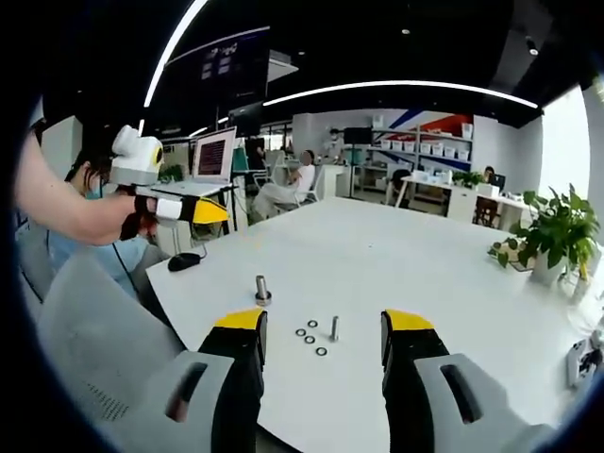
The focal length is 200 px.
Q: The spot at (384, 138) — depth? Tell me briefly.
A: The spot at (384, 138) has a depth from the camera of 5.02 m.
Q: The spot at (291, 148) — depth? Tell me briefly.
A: The spot at (291, 148) has a depth from the camera of 6.09 m.
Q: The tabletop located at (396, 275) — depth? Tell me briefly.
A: The tabletop located at (396, 275) has a depth from the camera of 0.49 m.
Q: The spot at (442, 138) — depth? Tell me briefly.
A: The spot at (442, 138) has a depth from the camera of 4.09 m.
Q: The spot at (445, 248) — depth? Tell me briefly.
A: The spot at (445, 248) has a depth from the camera of 0.62 m.
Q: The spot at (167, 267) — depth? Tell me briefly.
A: The spot at (167, 267) has a depth from the camera of 0.46 m.
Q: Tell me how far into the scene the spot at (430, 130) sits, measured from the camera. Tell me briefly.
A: Looking through the camera, the spot at (430, 130) is about 4.25 m away.
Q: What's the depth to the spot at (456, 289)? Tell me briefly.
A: Relative to the camera, the spot at (456, 289) sits at a depth of 0.40 m.
